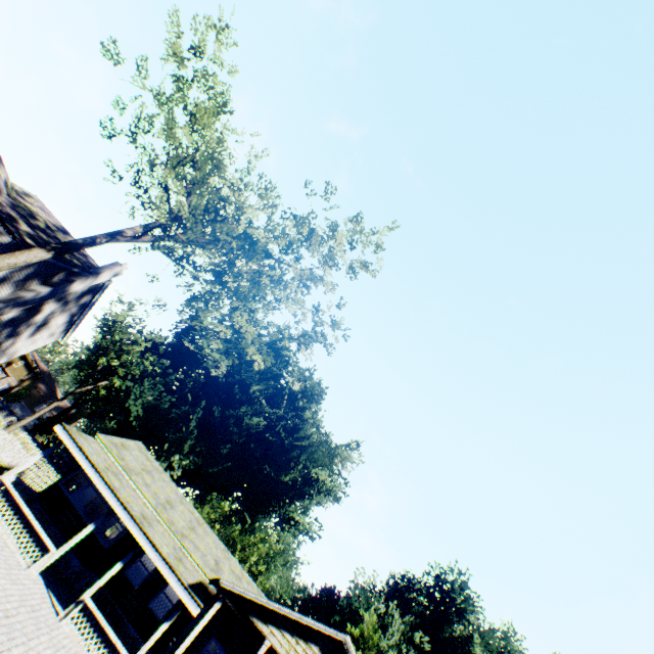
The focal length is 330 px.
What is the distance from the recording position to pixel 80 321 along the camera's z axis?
26.6 m

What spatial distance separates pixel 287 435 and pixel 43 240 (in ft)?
121

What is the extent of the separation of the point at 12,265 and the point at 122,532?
13598mm

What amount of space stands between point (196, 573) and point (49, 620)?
6480mm

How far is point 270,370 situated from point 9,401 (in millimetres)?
56666

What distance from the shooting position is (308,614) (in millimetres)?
48812

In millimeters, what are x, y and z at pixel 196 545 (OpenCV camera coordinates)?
(-7440, 12458, 18672)

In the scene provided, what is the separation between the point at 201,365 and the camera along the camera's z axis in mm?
48594

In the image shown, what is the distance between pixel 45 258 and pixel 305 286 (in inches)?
430

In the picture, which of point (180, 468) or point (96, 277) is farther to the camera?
point (180, 468)

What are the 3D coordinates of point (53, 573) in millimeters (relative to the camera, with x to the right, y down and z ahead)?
(-12585, 11362, 15055)

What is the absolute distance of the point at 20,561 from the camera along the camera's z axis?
1253cm

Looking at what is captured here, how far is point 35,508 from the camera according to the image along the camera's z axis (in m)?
16.1

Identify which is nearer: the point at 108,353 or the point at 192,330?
the point at 108,353

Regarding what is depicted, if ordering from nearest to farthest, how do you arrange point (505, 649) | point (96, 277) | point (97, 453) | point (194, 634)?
point (194, 634)
point (97, 453)
point (96, 277)
point (505, 649)

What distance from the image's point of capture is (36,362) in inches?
2483

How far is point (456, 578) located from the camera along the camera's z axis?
4469 centimetres

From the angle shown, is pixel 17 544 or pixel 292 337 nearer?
pixel 17 544

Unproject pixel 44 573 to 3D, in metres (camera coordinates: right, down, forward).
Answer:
(-12.24, 10.69, 14.16)

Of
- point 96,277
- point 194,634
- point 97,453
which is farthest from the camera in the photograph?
point 96,277

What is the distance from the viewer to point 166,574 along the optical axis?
13477 mm

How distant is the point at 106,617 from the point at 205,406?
37.2 m

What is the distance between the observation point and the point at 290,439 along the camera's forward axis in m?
49.1
